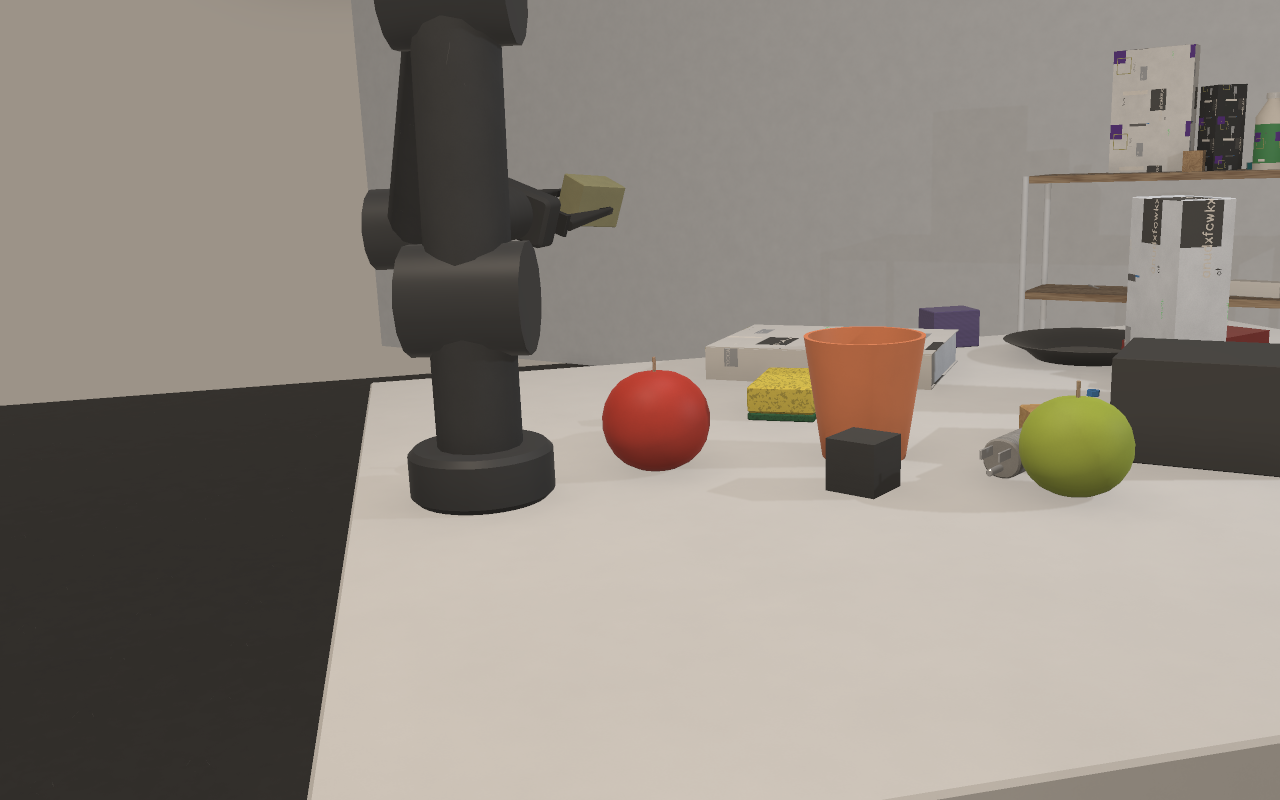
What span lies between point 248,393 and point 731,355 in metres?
4.45

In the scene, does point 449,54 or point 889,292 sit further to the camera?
point 889,292

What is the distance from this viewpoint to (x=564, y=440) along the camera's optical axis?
868 mm

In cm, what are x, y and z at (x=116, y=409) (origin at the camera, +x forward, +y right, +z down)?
(485.1, -232.2, 4.2)

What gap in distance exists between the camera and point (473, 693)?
0.45 m

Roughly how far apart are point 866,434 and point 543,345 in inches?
195.68

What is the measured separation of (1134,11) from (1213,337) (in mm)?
3399

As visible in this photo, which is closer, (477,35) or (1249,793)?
(1249,793)

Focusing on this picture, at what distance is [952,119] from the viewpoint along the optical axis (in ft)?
13.69

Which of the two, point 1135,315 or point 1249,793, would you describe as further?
point 1135,315

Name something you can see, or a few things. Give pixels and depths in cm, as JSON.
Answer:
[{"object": "block", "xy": [953, 320], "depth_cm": 120.4}, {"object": "sponge", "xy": [781, 396], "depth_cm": 89.7}]

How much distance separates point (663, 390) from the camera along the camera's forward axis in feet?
2.43

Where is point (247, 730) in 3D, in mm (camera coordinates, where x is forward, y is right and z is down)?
(1965, -705, 594)

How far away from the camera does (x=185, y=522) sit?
3189mm

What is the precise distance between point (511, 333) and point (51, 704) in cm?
187.3

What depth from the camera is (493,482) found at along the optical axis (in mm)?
681

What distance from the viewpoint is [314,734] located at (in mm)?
1941

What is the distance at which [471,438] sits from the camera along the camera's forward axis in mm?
694
